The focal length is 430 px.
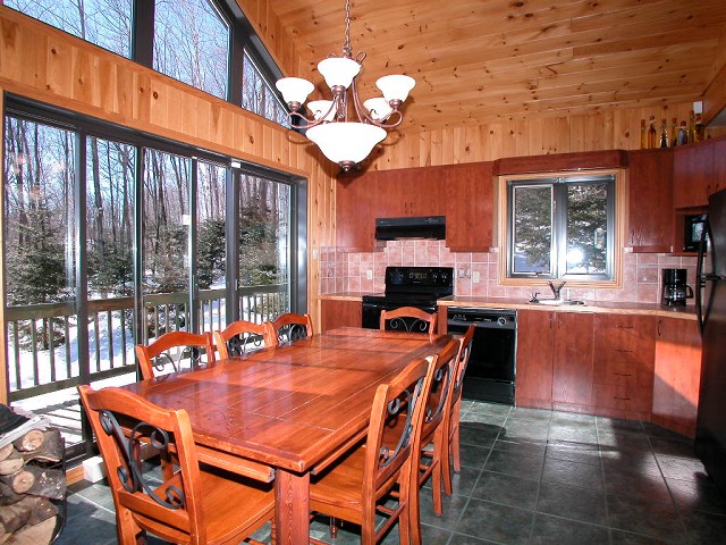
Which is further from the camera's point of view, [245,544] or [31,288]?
[31,288]

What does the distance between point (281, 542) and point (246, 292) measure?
2802mm

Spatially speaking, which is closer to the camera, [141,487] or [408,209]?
[141,487]

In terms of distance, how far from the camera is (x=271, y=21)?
3777 mm

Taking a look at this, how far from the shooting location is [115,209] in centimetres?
268

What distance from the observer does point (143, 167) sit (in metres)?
2.80

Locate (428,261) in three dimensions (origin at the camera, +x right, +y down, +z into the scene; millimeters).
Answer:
(690, -114, 4602)

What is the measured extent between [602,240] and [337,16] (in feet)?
10.0

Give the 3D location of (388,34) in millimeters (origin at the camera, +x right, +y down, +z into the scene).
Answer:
(211, -1967, 3598)

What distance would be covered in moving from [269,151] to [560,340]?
2.92 metres

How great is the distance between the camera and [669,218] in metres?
3.50

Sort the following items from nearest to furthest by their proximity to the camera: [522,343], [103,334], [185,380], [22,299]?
[185,380] < [22,299] < [103,334] < [522,343]

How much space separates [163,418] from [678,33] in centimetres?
395

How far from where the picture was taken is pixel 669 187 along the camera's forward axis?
138 inches

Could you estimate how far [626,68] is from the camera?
341 centimetres

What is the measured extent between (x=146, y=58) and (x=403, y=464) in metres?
2.85

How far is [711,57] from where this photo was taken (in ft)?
10.5

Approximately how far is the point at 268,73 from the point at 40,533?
11.9 ft

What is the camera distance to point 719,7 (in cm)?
283

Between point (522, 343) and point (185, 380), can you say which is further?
point (522, 343)

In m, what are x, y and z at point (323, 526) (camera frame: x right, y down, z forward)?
(-0.19, 1.22, 2.09)

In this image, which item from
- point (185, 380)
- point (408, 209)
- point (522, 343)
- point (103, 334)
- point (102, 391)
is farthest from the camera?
point (408, 209)

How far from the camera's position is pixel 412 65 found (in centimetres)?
381
